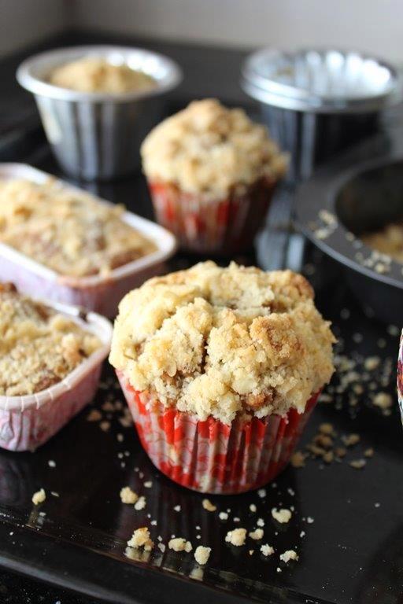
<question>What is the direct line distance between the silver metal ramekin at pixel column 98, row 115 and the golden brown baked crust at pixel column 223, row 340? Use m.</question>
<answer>0.215 m</answer>
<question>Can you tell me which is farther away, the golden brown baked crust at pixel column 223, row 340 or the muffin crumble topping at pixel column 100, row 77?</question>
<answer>the muffin crumble topping</answer>
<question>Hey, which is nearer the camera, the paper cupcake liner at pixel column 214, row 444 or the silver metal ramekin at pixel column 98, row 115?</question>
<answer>the paper cupcake liner</answer>
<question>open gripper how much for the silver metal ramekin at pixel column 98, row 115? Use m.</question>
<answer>0.069 m</answer>
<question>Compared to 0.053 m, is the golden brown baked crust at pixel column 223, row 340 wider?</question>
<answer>yes</answer>
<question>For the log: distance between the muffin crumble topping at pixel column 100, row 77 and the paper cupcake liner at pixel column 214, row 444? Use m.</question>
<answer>0.246 m</answer>
